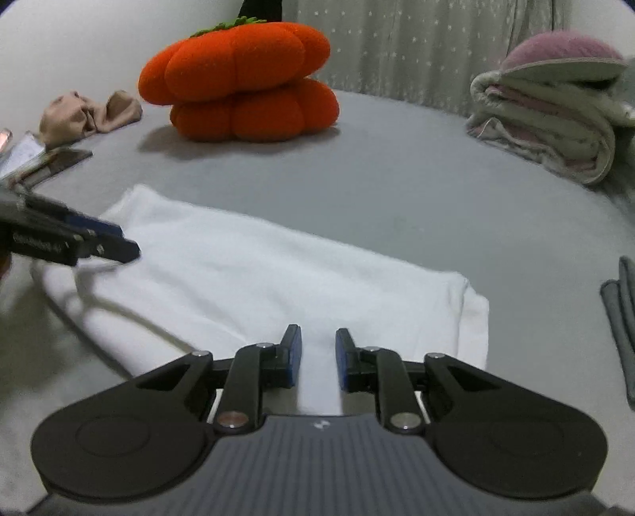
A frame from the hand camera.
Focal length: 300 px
Operator: Which has the larger depth value, the spot at (x=306, y=155) or the spot at (x=172, y=185)?
Robot: spot at (x=306, y=155)
Operator: What distance is the spot at (x=223, y=26) from the camera at? I need it in millimetres. Roughly is fine. Digits only.
Robot: 387
Operator: The spot at (x=214, y=448) is how far from the camera? I need it in millimetres. Roughly is fine. Digits only.
Robot: 46
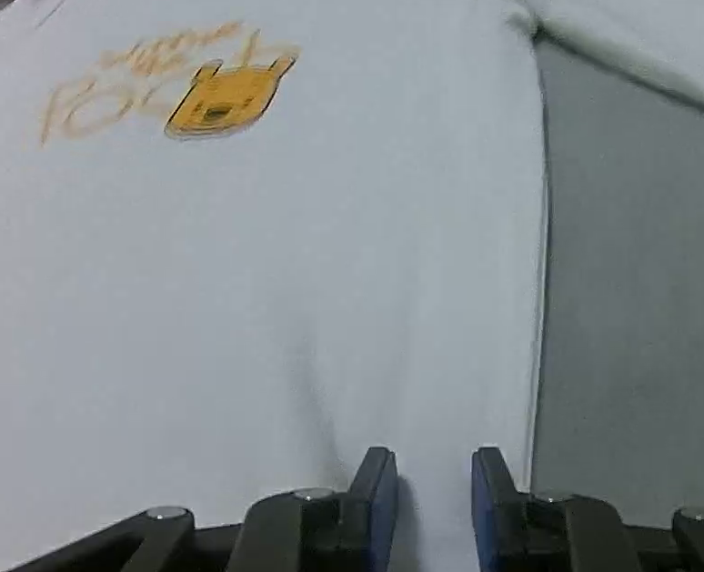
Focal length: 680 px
Operator: Which has the larger depth value, the spot at (x=266, y=536) or the spot at (x=404, y=25)?
Robot: spot at (x=404, y=25)
Operator: What distance is the spot at (x=206, y=518) from the camera at? I need it in millimetres. Roughly is fine. Digits only.
Robot: 161
Operator: The spot at (x=296, y=407) is how far from the camera? I need it in millimetres. Roughly is fine. Digits only.
Robot: 176
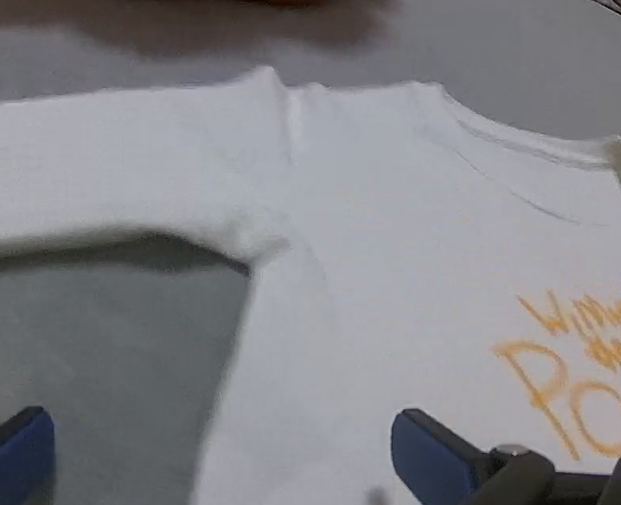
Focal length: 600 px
Operator: Which has the larger depth value, the spot at (x=611, y=255) or the spot at (x=79, y=464)?
Robot: spot at (x=611, y=255)
Operator: What distance is the spot at (x=391, y=97) from the camera at? I need it in millimetres. Roughly is fine. Digits only.
Robot: 337
Operator: The spot at (x=575, y=285) is how far from the camera? I need it in millimetres. Roughly is fine. Digits only.
Robot: 264
